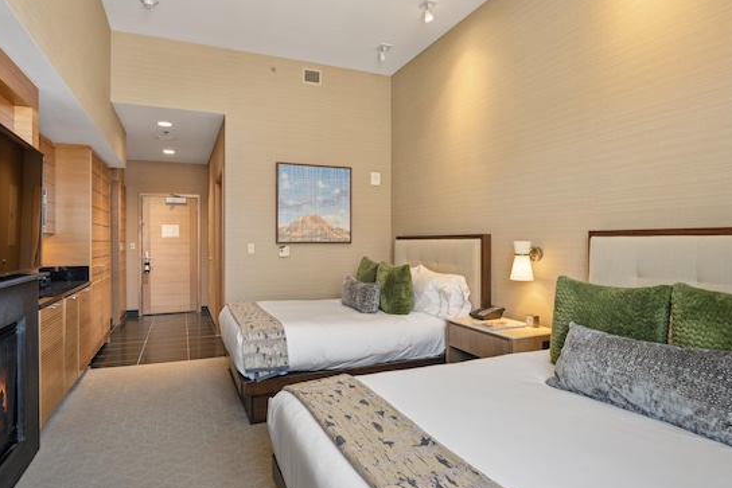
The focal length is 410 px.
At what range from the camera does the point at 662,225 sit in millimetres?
2321

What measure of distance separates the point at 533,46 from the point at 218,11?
8.99 feet

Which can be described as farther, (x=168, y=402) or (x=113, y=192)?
(x=113, y=192)

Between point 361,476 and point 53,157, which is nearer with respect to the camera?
point 361,476

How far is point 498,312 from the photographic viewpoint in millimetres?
3272

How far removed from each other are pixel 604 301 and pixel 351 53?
12.2 feet

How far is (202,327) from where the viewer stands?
6.05 m

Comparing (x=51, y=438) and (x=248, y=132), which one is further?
(x=248, y=132)

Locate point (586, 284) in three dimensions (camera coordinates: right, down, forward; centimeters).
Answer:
(117, 22, 225)

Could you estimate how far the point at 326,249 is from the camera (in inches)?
194

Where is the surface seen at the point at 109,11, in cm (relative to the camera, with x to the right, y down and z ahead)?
(-235, -213, 370)

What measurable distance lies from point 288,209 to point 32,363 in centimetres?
282

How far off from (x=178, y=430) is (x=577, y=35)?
12.5 ft

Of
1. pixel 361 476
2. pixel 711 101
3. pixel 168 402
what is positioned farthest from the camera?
pixel 168 402

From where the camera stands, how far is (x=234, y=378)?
3.42 m

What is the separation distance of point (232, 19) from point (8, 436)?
144 inches

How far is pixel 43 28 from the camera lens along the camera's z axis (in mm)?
2129

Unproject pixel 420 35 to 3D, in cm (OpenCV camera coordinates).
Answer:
(55, -213, 423)

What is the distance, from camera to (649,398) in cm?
159

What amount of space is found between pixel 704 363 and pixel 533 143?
6.70 feet

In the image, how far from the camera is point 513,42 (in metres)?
3.35

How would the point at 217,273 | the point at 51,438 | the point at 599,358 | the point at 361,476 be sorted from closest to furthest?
the point at 361,476 → the point at 599,358 → the point at 51,438 → the point at 217,273

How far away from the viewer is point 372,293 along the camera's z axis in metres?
3.69
